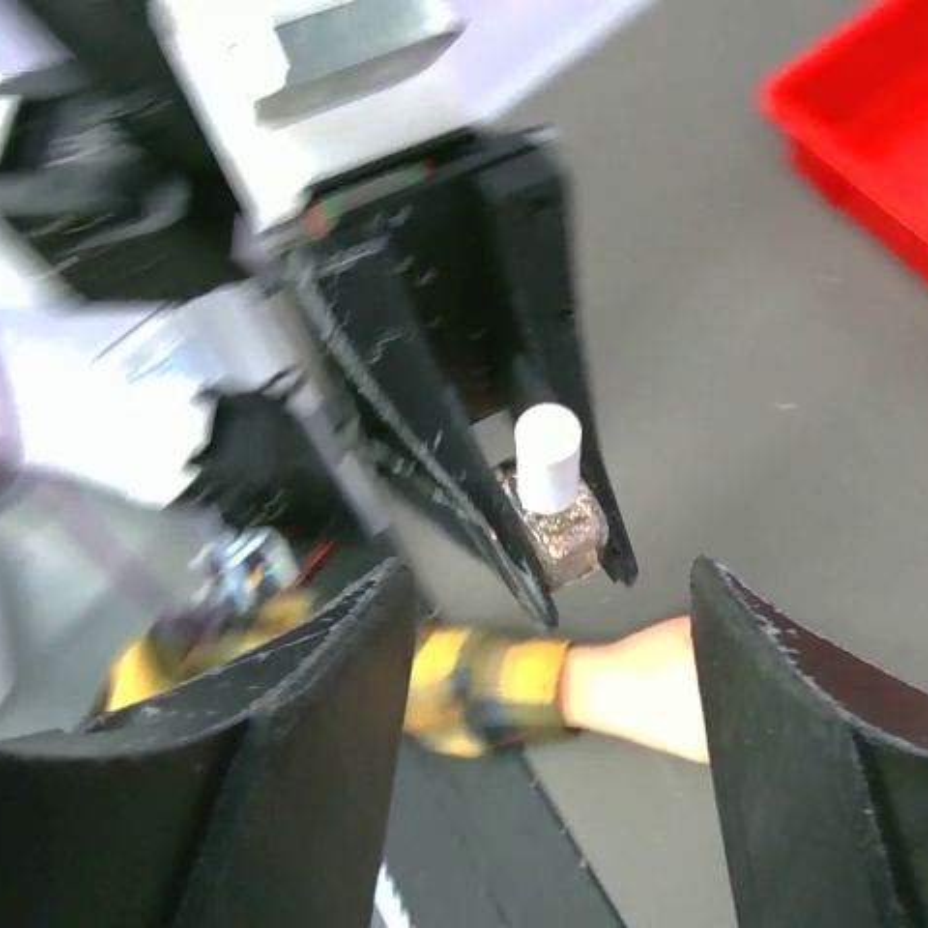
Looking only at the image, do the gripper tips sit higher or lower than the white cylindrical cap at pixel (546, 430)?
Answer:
Lower
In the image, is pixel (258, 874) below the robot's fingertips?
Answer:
Yes
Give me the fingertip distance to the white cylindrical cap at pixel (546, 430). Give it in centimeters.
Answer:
Approx. 4.0cm
